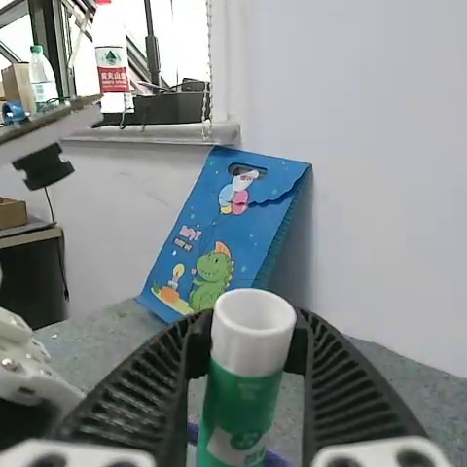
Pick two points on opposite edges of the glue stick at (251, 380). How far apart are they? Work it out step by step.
Actual span ≈ 2.0 cm
Opposite edges: (207, 374), (280, 385)
Apparent span = sqrt((280 - 207)^2 + (385 - 374)^2) = 74 px
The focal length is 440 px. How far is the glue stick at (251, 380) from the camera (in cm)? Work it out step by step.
Depth = focal length * actual span / apparent span = 440 * 2.0 / 74 = 11.9 cm
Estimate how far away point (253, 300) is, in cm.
12.5
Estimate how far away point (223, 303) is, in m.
0.120
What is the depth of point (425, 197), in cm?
46.9
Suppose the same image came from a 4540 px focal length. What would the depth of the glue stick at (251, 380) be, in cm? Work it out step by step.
Depth = focal length * actual span / apparent span = 4540 * 2.0 / 74 = 122.7 cm
